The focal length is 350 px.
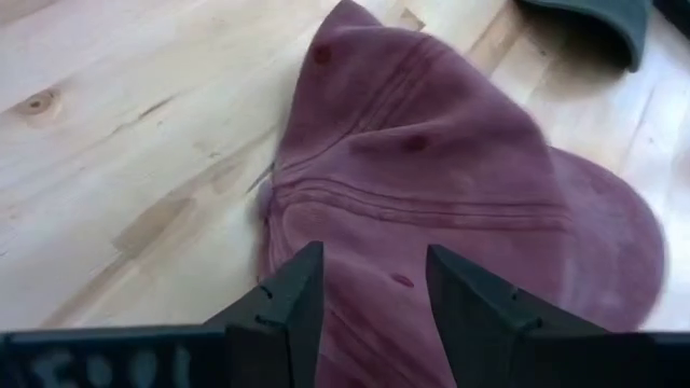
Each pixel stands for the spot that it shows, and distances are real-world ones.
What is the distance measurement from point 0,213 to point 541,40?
341mm

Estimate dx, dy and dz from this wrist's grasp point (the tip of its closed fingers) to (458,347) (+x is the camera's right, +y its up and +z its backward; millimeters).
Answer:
(16, -17, 27)

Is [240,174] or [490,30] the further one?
[490,30]

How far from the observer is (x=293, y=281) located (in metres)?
0.08

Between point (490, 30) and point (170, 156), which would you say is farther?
point (490, 30)

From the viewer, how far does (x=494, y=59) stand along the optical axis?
9.66 inches

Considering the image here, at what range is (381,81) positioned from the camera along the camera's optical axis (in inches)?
5.78

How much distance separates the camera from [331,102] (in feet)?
0.50

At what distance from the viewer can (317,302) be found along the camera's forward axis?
0.09 metres

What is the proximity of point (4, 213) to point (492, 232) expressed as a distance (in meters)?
0.18

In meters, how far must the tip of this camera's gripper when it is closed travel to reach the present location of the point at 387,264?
0.03

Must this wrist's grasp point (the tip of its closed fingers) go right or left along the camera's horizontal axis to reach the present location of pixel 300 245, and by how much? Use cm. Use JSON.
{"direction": "left", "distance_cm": 2.9}

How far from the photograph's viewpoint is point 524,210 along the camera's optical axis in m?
0.14

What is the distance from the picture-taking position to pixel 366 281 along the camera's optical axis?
12.7cm

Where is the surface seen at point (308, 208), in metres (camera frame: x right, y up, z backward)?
(-0.016, -0.005, -0.141)

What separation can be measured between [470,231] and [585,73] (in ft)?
0.76

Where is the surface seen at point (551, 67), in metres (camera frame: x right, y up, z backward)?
(0.157, 0.100, -0.266)

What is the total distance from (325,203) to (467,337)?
0.256 feet

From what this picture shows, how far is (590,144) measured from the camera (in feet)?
0.83

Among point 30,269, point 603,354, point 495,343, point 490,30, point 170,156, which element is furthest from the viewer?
point 490,30

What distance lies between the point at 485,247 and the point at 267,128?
0.11 meters

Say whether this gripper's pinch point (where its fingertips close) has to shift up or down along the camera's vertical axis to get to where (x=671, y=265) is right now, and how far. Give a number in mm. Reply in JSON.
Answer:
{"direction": "down", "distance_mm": 29}

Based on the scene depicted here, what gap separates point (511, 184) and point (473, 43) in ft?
0.48

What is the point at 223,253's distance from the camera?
0.14 metres

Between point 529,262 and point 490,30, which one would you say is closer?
point 529,262

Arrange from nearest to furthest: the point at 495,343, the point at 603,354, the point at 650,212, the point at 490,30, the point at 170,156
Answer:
the point at 603,354 < the point at 495,343 < the point at 170,156 < the point at 650,212 < the point at 490,30

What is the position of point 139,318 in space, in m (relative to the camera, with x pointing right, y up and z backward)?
(-0.077, -0.045, -0.128)
